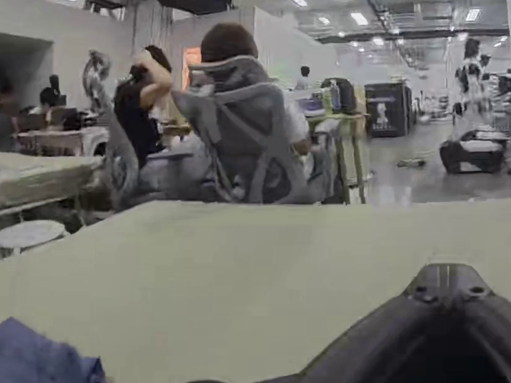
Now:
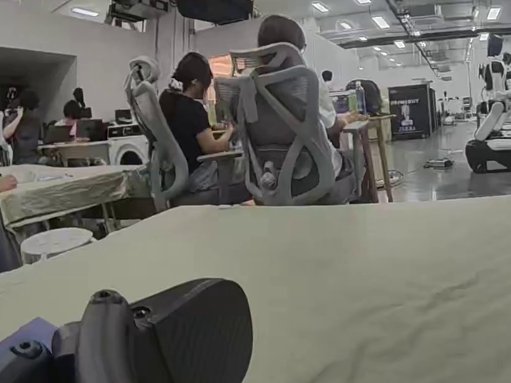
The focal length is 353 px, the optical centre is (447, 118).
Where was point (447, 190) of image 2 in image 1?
[421, 190]
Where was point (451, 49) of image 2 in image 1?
[429, 48]
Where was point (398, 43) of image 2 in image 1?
[376, 40]
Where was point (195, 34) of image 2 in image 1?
[173, 24]
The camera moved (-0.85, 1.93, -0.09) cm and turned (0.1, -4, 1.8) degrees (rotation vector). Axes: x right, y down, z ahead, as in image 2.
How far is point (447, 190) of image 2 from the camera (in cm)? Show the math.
In image 1: (421, 190)
Lens distortion: small
Corrected for the turn = (421, 190) rotated by (-0.1, 4, -1.8) degrees = (448, 191)
Parallax in x = 448 - 447 = 1 px, too small to triangulate
Depth by eye ≈ 336.4 cm
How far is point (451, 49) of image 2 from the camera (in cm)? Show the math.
In image 1: (429, 48)
Lens distortion: small
Corrected for the turn = (429, 48) rotated by (-0.1, 4, -1.8) degrees = (451, 49)
Parallax in x = 451 - 451 = 0 px, too small to triangulate
Depth by eye ≈ 785.3 cm
